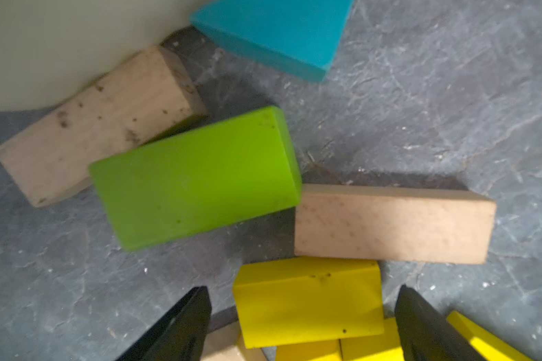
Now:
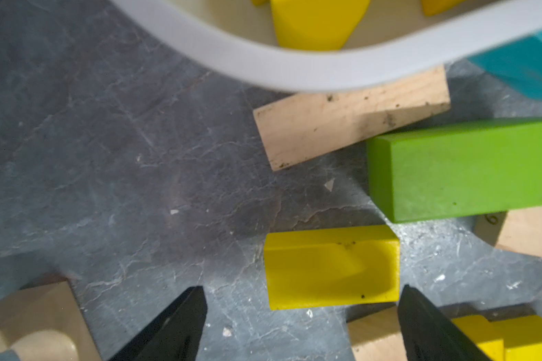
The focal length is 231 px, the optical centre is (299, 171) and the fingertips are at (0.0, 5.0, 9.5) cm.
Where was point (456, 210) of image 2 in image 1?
[183, 228]
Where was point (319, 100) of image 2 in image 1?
[53, 128]
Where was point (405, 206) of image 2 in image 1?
[129, 233]
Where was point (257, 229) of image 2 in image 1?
[73, 264]
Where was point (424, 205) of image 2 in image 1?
[147, 229]
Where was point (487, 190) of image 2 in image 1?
[211, 201]
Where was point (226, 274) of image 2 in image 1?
[59, 312]
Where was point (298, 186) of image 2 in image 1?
[100, 215]
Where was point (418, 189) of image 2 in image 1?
[135, 213]
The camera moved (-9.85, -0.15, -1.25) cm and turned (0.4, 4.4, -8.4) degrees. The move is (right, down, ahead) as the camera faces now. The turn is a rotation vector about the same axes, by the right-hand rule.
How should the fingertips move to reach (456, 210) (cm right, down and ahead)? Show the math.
Same point in image 1: (183, 228)
Lens distortion: small
Corrected for the turn = (183, 228) rotated by (-0.4, -4.4, 8.4) degrees = (152, 213)
Parallax in x = 152 − 456 = -304 px
Pixels from centre = 152 − 299 = -147 px
Depth = (focal length × move right − pixels from centre × move ahead) / parallax = (231 × (-9.85) − (-147) × (-1.25)) / (-304) = (-2275.35 − 183.75) / (-304) = -2459.1 / (-304) = 8.1 cm
Right of the camera = (x − centre x) × depth / focal length = (456 − 299) × 8.1 / 231 = 5.5 cm
Down from the camera = (y − centre y) × depth / focal length = (210 − 171) × 8.1 / 231 = 1.4 cm
From the fingertips = (right, down, depth) − fingertips = (5.5, 1.4, 8.1) − (0.0, 5.0, 9.5) = (5.5, -3.6, -1.4) cm
Is that point where the fingertips would close? no
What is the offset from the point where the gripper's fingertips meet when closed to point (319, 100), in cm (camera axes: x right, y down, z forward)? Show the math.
Same point in image 1: (53, 128)
Lens distortion: small
Corrected for the turn = (53, 128) rotated by (-0.4, -4.4, 8.4) degrees = (22, 86)
Parallax in x = 22 − 319 = -297 px
Pixels from centre = 22 − 299 = -277 px
Depth = (focal length × move right − pixels from centre × move ahead) / parallax = (231 × (-9.85) − (-277) × (-1.25)) / (-297) = (-2275.35 − 346.25) / (-297) = -2621.6 / (-297) = 8.8 cm
Right of the camera = (x − centre x) × depth / focal length = (319 − 299) × 8.8 / 231 = 0.8 cm
Down from the camera = (y − centre y) × depth / focal length = (100 − 171) × 8.8 / 231 = -2.7 cm
From the fingertips = (right, down, depth) − fingertips = (0.8, -2.7, 8.8) − (0.0, 5.0, 9.5) = (0.8, -7.7, -0.7) cm
Is that point where the fingertips would close? no
